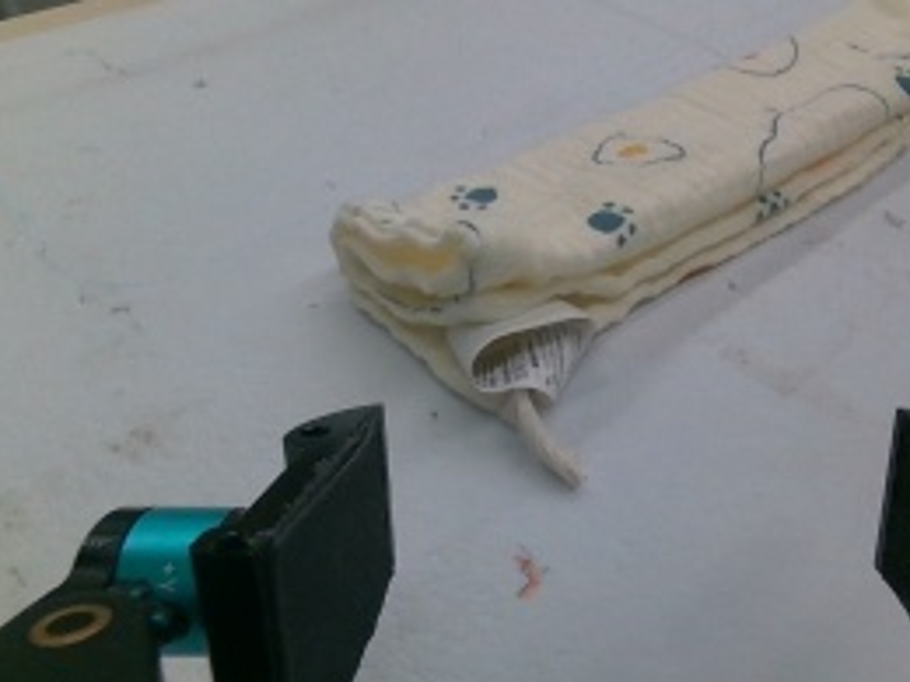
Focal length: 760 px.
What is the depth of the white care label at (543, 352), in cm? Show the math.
Physical span ~ 3.5 cm
Endpoints: (469, 373), (591, 339)
Span in the image = sqrt((591 - 469)**2 + (373 - 339)**2) = 127 px
Distance from the camera = focal length * physical span / span in the image = 760 * 3.5 / 127 = 20.9 cm
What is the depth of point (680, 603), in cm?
17.2
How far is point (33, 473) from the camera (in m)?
0.19
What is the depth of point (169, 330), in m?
0.22
